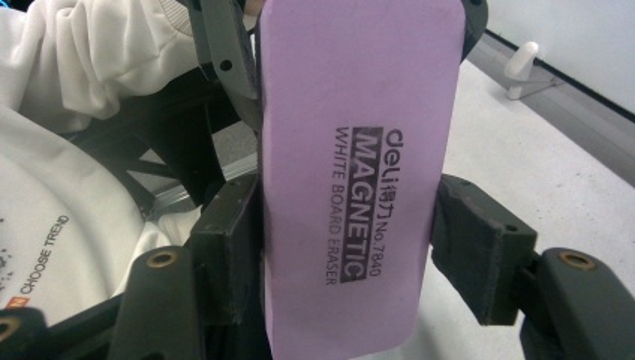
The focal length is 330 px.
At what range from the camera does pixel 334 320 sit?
9.5 cm

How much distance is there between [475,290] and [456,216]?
18 millimetres

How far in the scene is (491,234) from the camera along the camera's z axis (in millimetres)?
70

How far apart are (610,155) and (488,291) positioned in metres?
0.156

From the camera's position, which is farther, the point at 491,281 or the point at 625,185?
the point at 625,185

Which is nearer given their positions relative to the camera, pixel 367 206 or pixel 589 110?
pixel 367 206

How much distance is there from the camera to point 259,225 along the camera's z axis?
0.089 metres

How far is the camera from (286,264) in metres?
0.089

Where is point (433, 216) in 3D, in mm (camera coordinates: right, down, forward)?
(34, 11, 94)

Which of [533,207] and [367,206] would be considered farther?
[533,207]

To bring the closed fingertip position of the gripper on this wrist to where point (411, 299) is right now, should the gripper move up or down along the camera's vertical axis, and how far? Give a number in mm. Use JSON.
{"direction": "down", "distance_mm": 29}

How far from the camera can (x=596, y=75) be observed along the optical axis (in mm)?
165

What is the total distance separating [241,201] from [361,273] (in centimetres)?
4.0

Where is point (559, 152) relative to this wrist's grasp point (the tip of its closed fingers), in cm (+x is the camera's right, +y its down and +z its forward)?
(12.8, -2.2, 7.0)

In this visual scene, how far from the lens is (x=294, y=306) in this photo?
0.302 ft

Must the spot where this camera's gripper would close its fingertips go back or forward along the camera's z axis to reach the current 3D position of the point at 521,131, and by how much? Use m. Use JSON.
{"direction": "forward", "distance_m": 0.088}

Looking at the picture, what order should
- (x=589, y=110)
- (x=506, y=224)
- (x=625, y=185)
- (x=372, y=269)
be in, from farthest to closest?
(x=589, y=110) → (x=625, y=185) → (x=372, y=269) → (x=506, y=224)

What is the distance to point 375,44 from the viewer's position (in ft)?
0.243

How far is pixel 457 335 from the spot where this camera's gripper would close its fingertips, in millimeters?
87

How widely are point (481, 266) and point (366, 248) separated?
0.098ft

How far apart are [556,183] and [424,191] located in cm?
12.6

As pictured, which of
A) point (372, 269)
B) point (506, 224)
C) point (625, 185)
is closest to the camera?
point (506, 224)

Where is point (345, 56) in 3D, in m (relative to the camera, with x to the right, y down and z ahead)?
(0.006, -0.028, 0.074)

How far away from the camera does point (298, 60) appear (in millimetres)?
72

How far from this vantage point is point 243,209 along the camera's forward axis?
7.7 centimetres

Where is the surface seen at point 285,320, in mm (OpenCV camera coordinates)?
(-9, 40, 92)

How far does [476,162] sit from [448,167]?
0.016m
